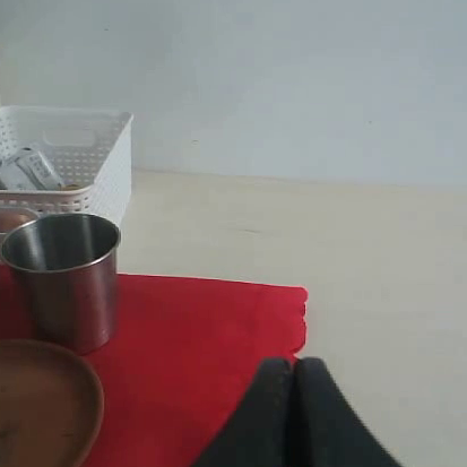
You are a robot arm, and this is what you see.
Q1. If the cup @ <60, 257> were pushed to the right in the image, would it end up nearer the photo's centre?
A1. Yes

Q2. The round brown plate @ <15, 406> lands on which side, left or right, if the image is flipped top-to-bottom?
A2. Left

